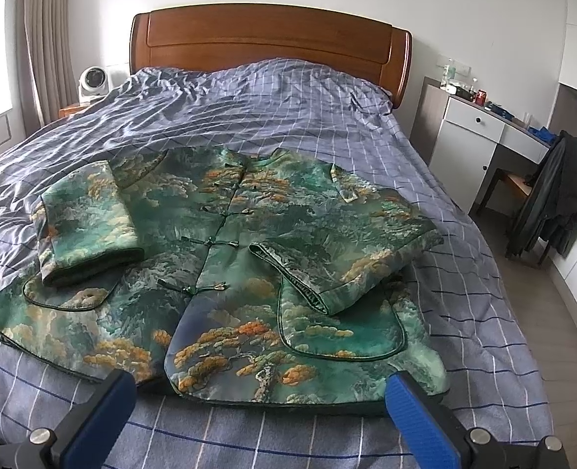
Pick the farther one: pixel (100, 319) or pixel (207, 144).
Pixel (207, 144).
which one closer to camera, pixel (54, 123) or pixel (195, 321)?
Pixel (195, 321).
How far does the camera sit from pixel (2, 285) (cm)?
28 cm.
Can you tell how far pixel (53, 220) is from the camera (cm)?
35 cm.
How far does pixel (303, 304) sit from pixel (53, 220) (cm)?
38 cm.
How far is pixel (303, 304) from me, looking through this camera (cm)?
32 cm.
